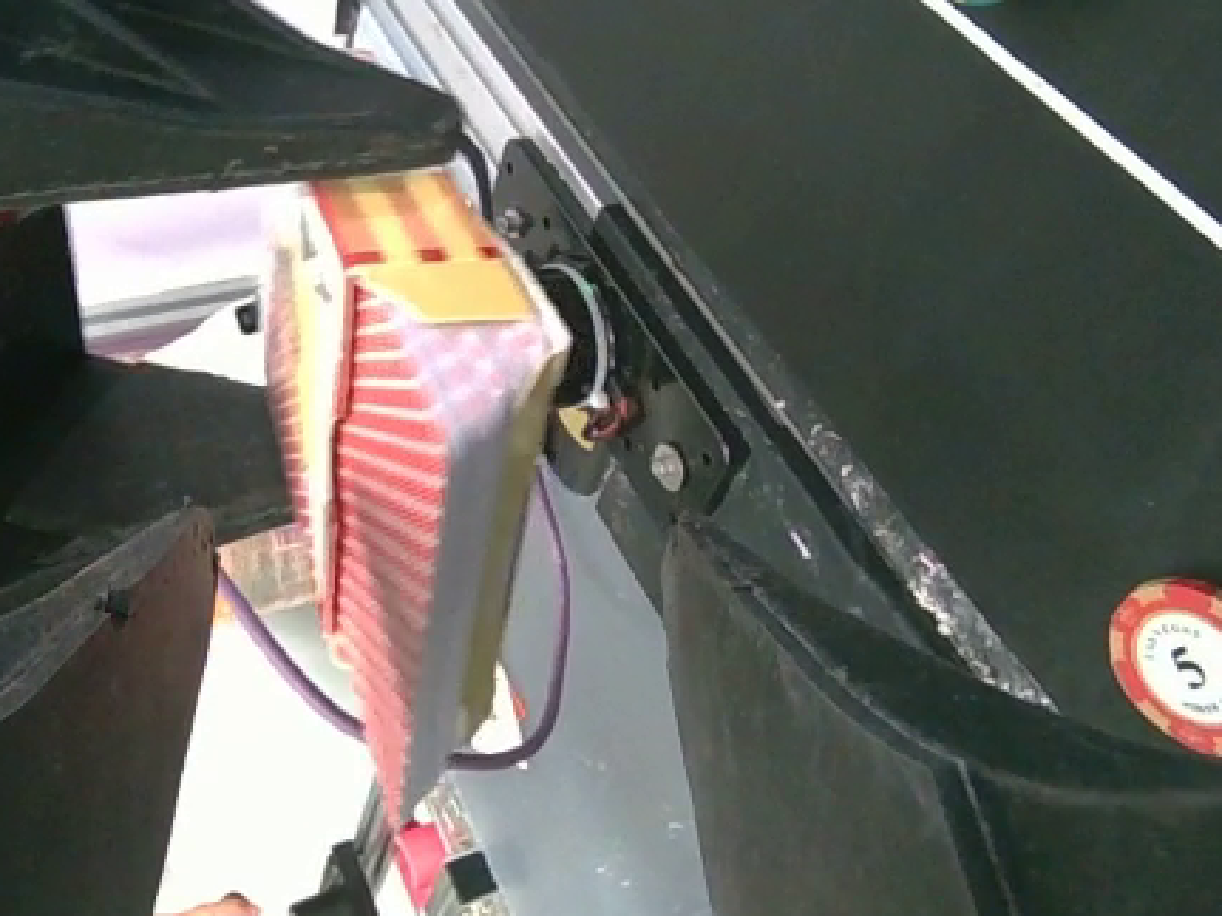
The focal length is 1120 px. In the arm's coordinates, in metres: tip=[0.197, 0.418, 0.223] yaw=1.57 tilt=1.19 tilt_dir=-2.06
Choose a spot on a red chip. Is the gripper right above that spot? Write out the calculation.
Red chip: pixel (1197, 665)
Spot straight below the gripper: (435, 533)
Error right in the image ≈ -0.001 m
Error up in the image ≈ -0.083 m
Image right, in the arm's axes = (cos(yaw), sin(yaw)) = (cos(1.57), sin(1.57)) = (0.001, 1.000)
Image up, in the arm's axes = (-sin(yaw), cos(yaw)) = (-1.000, 0.001)
Move = error right × image right + error up × image up = -0.001 × (0.001, 1.000) + (-0.083) × (-1.000, 0.001) = (0.083, -0.001) m
New position = tip + move = (0.197, 0.418) + (0.083, -0.001) = (0.280, 0.417) m
Distance to move = √(0.083² + (-0.001)²) = 0.083 m
Lined up (within 0.02 m)? 0.083 ≥ 0.02, so no
